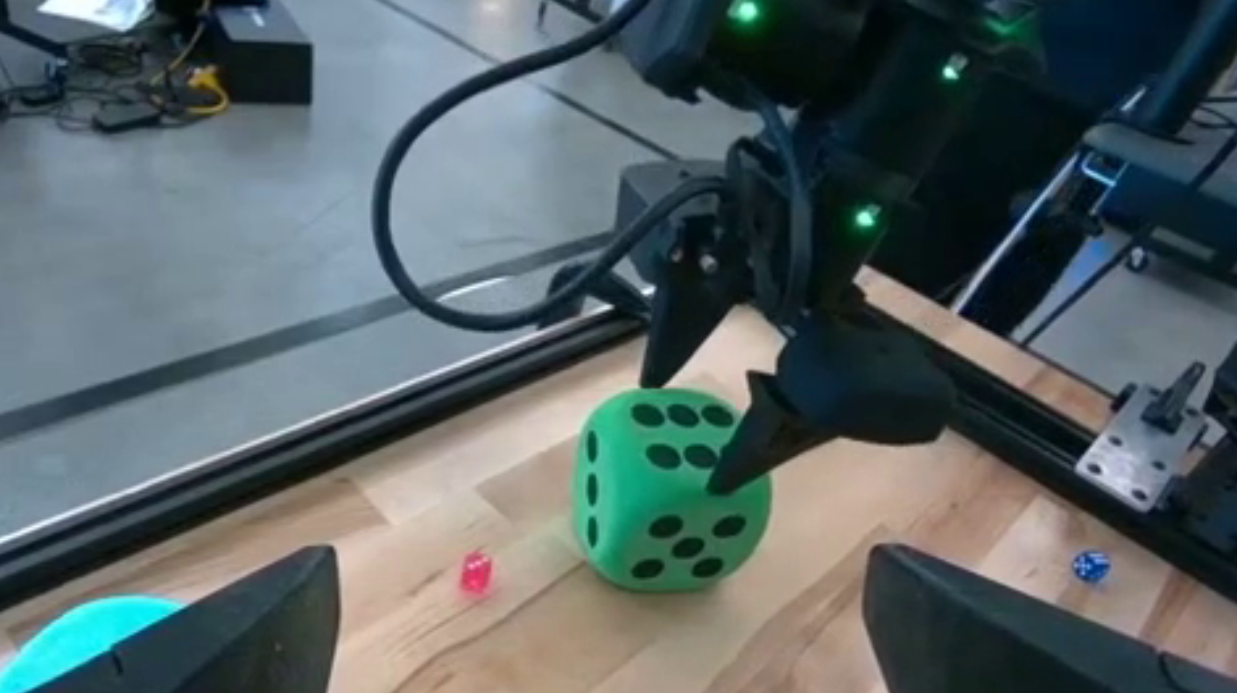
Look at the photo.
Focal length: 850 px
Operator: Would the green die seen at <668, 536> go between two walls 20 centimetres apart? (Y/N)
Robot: Y.
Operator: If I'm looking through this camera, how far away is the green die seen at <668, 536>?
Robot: 40.9 centimetres.
